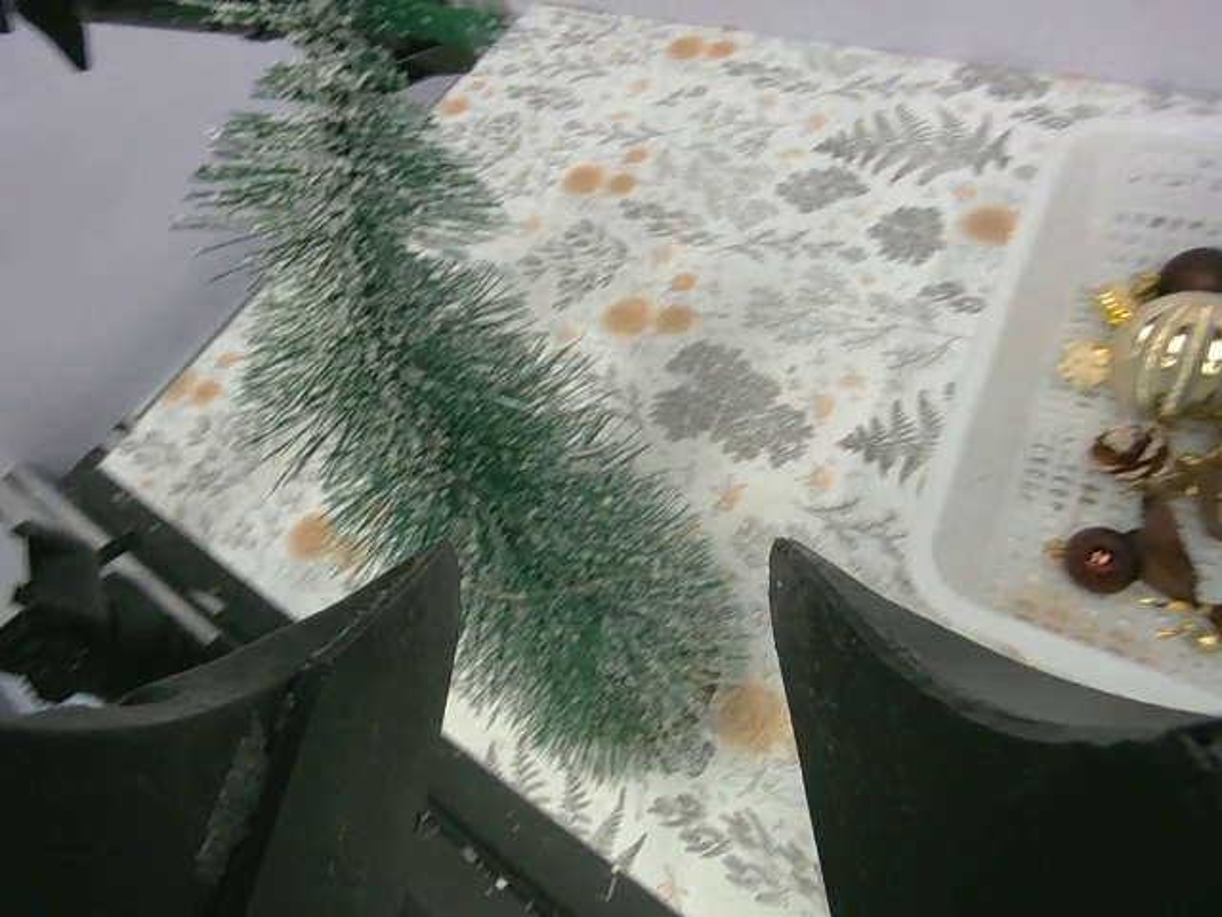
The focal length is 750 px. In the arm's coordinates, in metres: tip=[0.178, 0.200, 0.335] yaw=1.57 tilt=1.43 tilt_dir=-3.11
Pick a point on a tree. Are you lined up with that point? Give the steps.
Tree: pixel (401, 377)
Spot straight below the gripper: (769, 798)
Gap right in the image ≈ -0.073 m
Gap up in the image ≈ 0.081 m
Image right, in the arm's axes = (cos(yaw), sin(yaw)) = (cos(1.57), sin(1.57)) = (0.001, 1.000)
Image up, in the arm's axes = (-sin(yaw), cos(yaw)) = (-1.000, 0.001)
Move = gap right × image right + gap up × image up = -0.073 × (0.001, 1.000) + 0.081 × (-1.000, 0.001) = (-0.081, -0.073) m
Target = tip + move = (0.178, 0.200) + (-0.081, -0.073) = (0.097, 0.127) m
Distance to move = √((-0.081)² + (-0.073)²) = 0.109 m
Lined up (within 0.02 m)? 0.109 ≥ 0.02, so no
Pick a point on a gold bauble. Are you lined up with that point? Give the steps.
Gold bauble: pixel (1165, 348)
Spot straight below the gripper: (769, 798)
Gap right in the image ≈ 0.249 m
Gap up in the image ≈ 0.209 m
Image right, in the arm's axes = (cos(yaw), sin(yaw)) = (cos(1.57), sin(1.57)) = (0.001, 1.000)
Image up, in the arm's axes = (-sin(yaw), cos(yaw)) = (-1.000, 0.001)
Move = gap right × image right + gap up × image up = 0.249 × (0.001, 1.000) + 0.209 × (-1.000, 0.001) = (-0.209, 0.249) m
Target = tip + move = (0.178, 0.200) + (-0.209, 0.249) = (-0.031, 0.449) m
Distance to move = √((-0.209)² + 0.249²) = 0.325 m
Lined up (within 0.02 m)? 0.325 ≥ 0.02, so no
